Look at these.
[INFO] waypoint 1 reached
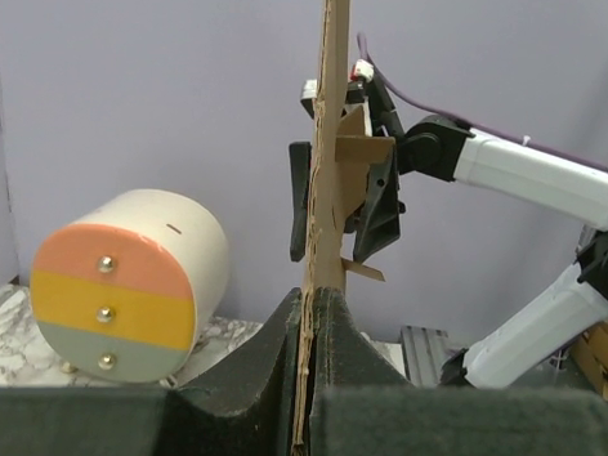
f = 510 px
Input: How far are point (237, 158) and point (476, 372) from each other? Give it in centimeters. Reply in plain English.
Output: The distance is about 51.0 centimetres.
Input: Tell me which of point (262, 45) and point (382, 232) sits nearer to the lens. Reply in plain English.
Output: Point (382, 232) is nearer.
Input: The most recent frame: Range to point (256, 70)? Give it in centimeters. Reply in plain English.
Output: 80.5 centimetres from the camera.
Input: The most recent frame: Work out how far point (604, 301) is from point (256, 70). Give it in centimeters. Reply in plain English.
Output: Just about 58.9 centimetres.
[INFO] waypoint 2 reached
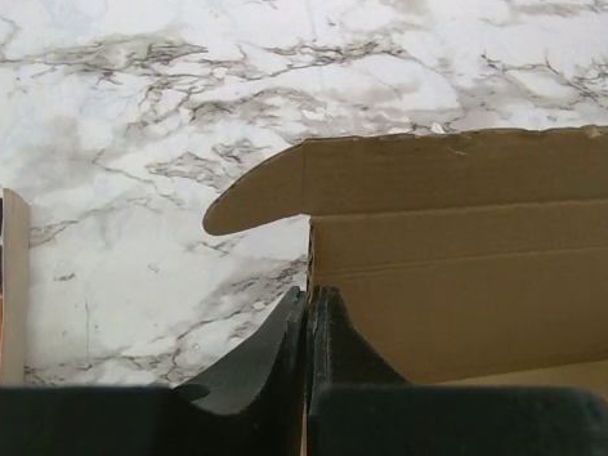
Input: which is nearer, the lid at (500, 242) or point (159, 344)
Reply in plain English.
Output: I'd say the lid at (500, 242).
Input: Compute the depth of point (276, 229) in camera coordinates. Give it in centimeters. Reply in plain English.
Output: 30.4 centimetres from the camera.
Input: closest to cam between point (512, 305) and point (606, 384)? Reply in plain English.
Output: Point (512, 305) is nearer.
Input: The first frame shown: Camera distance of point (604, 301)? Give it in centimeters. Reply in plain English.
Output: I'd estimate 51.4 centimetres.
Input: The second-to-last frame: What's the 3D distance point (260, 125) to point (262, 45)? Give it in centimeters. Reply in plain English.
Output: They're about 12.5 centimetres apart.
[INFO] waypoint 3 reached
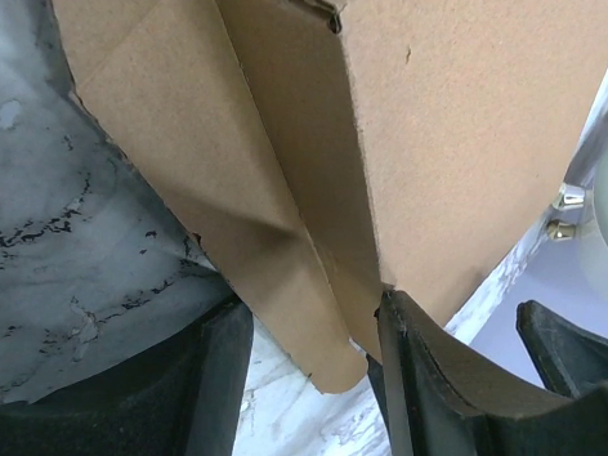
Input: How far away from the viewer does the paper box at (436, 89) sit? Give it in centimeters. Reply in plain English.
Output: Roughly 9.6 centimetres from the viewpoint.
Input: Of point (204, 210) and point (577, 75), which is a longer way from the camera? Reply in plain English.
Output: The farther one is point (577, 75).
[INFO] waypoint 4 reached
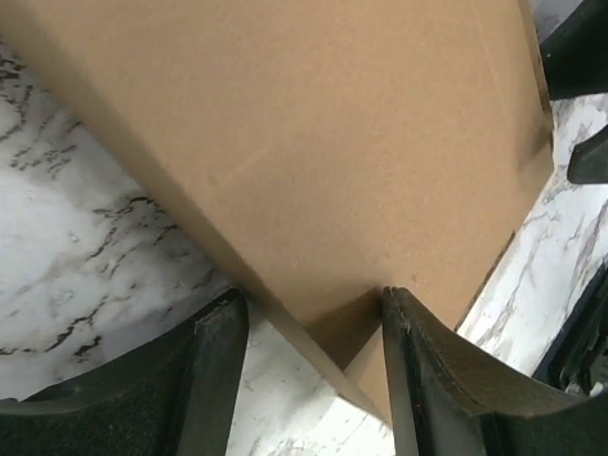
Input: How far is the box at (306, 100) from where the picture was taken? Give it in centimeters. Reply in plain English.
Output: Depth: 11.5 centimetres.
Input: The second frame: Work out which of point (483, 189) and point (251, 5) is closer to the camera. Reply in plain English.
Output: Closer: point (483, 189)
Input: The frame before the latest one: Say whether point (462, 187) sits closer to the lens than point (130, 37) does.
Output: no
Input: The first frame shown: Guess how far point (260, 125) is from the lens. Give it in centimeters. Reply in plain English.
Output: I'd estimate 84.1 centimetres.
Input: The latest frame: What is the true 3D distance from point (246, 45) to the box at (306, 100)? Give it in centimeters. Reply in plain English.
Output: Close to 1.9 centimetres.
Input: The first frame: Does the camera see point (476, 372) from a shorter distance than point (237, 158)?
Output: yes
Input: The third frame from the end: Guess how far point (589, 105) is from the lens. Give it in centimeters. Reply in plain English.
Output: I'd estimate 36.7 centimetres.
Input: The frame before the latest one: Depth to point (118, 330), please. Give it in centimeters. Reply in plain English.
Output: Roughly 11.8 centimetres.
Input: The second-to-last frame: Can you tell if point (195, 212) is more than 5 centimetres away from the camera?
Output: yes
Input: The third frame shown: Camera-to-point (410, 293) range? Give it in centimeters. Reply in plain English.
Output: Its depth is about 16.3 centimetres.
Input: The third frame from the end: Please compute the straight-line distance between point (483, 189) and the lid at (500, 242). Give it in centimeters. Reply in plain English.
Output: The distance is about 2.8 centimetres.
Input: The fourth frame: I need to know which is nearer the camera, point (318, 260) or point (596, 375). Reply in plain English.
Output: Point (318, 260).
